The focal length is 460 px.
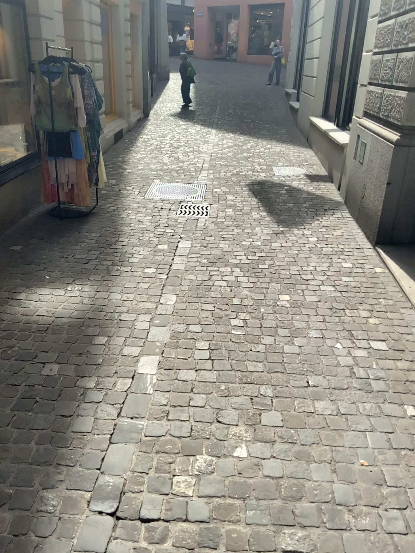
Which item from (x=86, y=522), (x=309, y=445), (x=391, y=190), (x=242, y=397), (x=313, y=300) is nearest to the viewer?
(x=86, y=522)

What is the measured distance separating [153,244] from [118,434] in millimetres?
2501

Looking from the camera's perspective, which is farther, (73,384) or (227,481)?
(73,384)

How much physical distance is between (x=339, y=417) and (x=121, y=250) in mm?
2593

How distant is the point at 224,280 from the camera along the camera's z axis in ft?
12.1

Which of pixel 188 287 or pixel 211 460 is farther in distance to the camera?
pixel 188 287

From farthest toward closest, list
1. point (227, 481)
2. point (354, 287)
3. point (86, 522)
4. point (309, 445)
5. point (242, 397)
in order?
1. point (354, 287)
2. point (242, 397)
3. point (309, 445)
4. point (227, 481)
5. point (86, 522)

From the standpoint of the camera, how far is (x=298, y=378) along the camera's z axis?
252 centimetres

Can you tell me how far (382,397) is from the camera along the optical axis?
238cm

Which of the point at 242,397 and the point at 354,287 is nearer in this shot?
the point at 242,397

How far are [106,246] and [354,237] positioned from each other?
2519 millimetres

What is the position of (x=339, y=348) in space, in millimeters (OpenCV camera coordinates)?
(818, 477, 2828)

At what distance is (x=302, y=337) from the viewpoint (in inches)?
115

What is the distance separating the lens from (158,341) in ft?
9.32

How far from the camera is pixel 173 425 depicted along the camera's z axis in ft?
7.05

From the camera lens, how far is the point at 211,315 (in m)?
3.16

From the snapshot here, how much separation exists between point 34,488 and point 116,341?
1.12 metres

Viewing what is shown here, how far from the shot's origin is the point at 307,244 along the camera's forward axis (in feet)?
14.9

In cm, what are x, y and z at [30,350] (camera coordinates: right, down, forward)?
(-104, 47, 270)

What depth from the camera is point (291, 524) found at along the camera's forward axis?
1.67 metres

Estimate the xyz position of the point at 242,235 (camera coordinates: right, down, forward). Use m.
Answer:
(0.36, -0.36, 4.72)

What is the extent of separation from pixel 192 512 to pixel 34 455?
72 centimetres

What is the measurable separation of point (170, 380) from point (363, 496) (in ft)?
3.60
